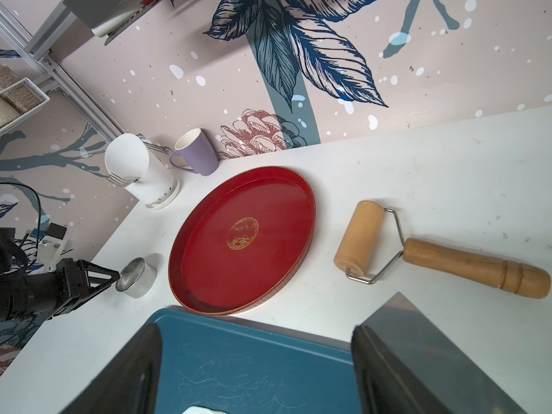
**how far up or down should you move the gripper, in its own frame, to line up on the blue tray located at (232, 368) (mm)? Use signs: + is down.**
221

**What about the wooden rolling pin located at (522, 279), within 600 mm of the jaw tips? Return a boolean.**
True

**Measure how far the red plate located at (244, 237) is from the gripper's fingertips. (in mm)**
348

**State whether the blue tray appears left or right of the gripper.**
left

**What's the forward offset of the blue tray from the fingertips along the tool axis (mm)?**
116

